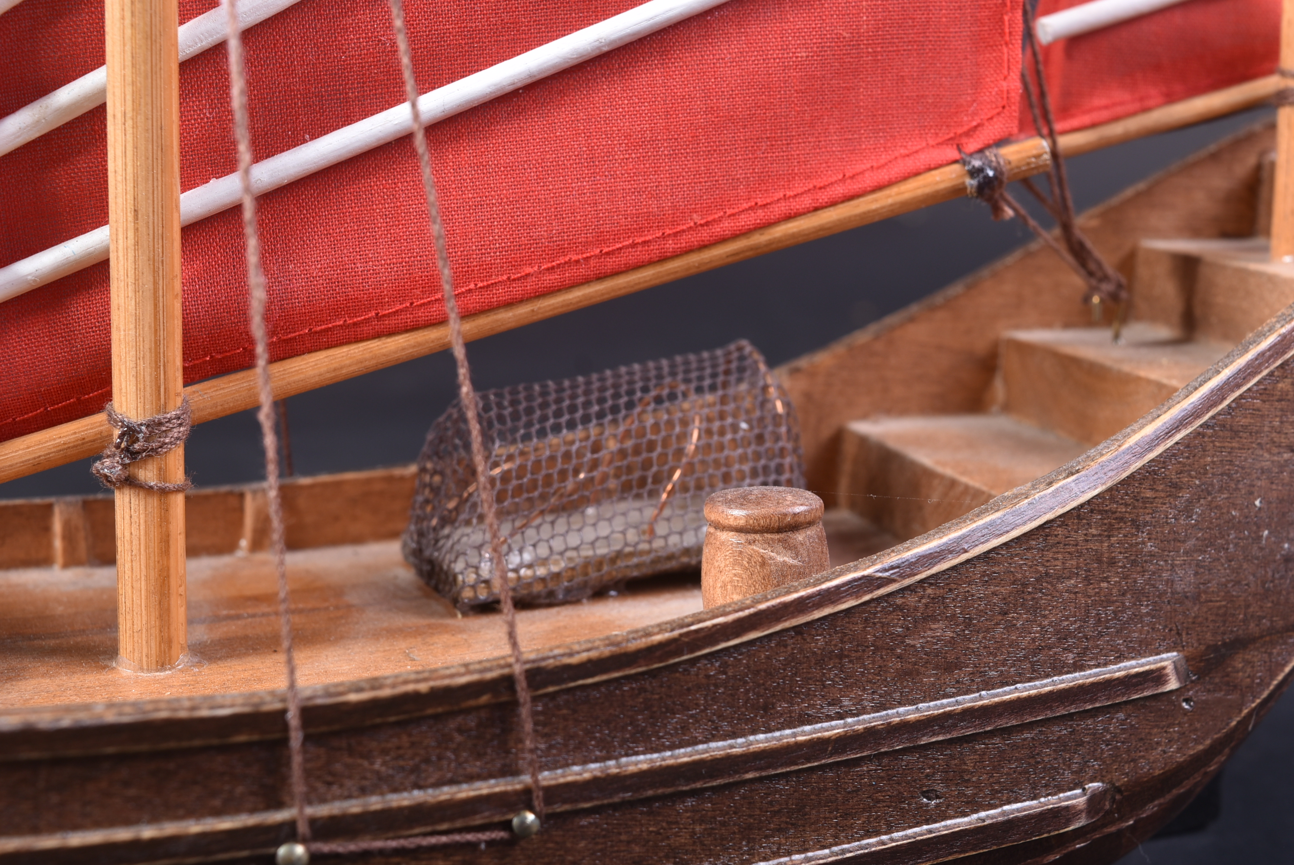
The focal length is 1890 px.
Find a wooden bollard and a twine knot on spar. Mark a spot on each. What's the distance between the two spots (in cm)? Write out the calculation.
Wooden bollard: pixel (760, 541), depth ≈ 17.7 cm
Twine knot on spar: pixel (142, 446), depth ≈ 17.1 cm
Offset across the image ≈ 5.7 cm
Depth offset = 17.7 − 17.1 = 0.6 cm
Total distance = √(offset across the image² + depth offset²) = √(5.7² + 0.6²) = 5.7 cm
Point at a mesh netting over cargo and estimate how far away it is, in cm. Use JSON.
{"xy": [598, 473], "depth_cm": 21.2}
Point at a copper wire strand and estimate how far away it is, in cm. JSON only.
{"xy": [578, 478], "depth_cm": 20.7}
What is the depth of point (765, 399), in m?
0.217
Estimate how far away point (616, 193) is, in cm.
18.6
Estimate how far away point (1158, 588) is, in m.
0.180
